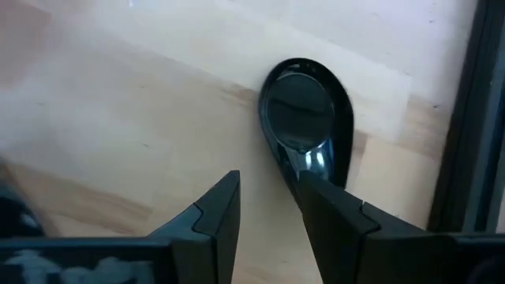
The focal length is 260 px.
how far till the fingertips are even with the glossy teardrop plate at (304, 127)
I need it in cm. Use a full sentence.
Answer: The remaining forward travel before the fingers are even with the glossy teardrop plate at (304, 127) is 3.6 cm.
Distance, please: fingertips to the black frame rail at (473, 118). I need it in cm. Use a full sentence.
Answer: The black frame rail at (473, 118) lies roughly 12.5 cm from the fingertips.
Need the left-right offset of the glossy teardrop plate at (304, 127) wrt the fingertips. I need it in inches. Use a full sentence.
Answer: To line the gripper up with the glossy teardrop plate at (304, 127), it needs to move 0.7 in right.
